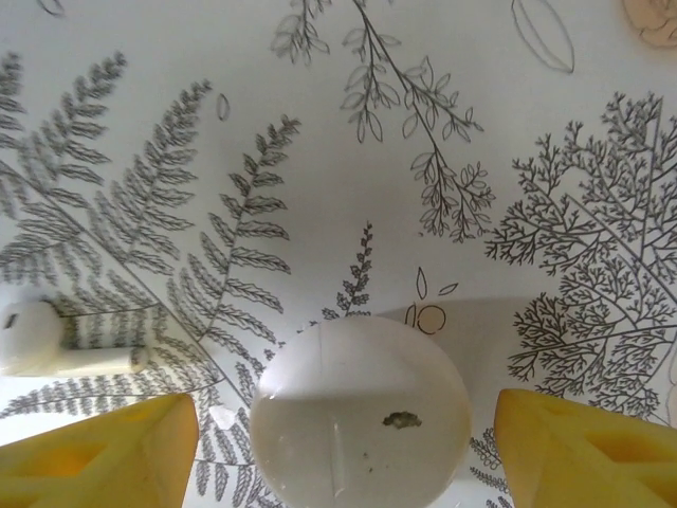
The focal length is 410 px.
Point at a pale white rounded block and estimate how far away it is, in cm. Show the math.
Location: (361, 417)
Opposite edges: (251, 412), (470, 412)
Span in the image = 470 - 251 = 219 px
Real span ≈ 4.7 cm
Depth = focal length * real span / span in the image = 410 * 4.7 / 219 = 8.8 cm
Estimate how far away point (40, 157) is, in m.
0.089
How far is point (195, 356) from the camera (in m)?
0.101
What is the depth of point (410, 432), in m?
0.084
